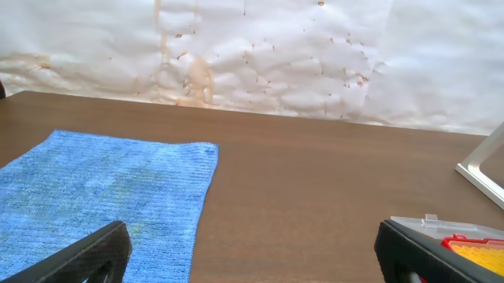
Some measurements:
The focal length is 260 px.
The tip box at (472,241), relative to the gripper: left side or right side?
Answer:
Right, no doubt.
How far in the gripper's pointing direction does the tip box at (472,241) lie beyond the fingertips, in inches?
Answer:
The tip box at (472,241): 5.6 in.
